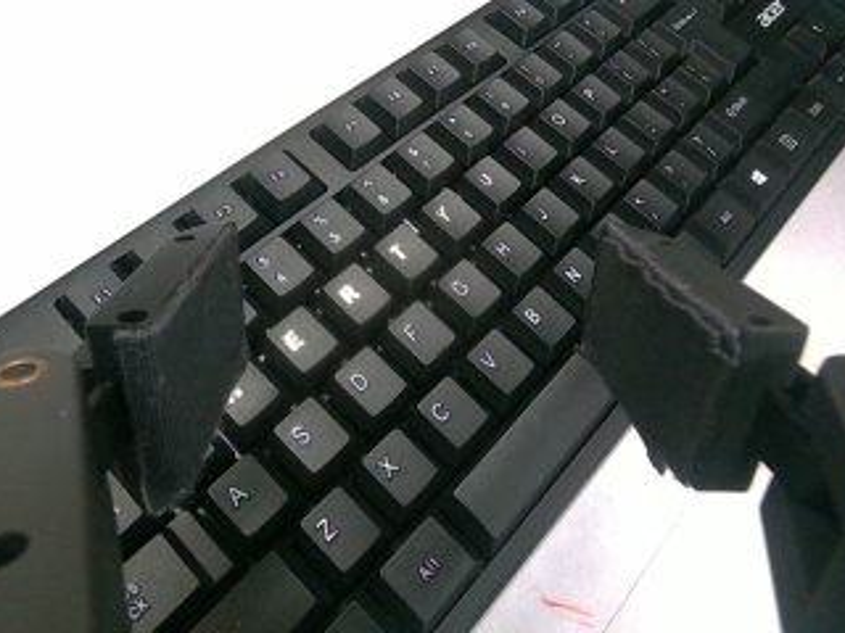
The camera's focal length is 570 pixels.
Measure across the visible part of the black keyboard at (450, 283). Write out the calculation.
True span ≈ 13.0 cm
Endpoints: (333, 103), (581, 483)
Span in pixels = √((581 − 333)² + (483 − 103)²) = 454 px
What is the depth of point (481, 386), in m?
0.146
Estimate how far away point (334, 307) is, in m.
0.149
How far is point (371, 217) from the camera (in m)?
0.164
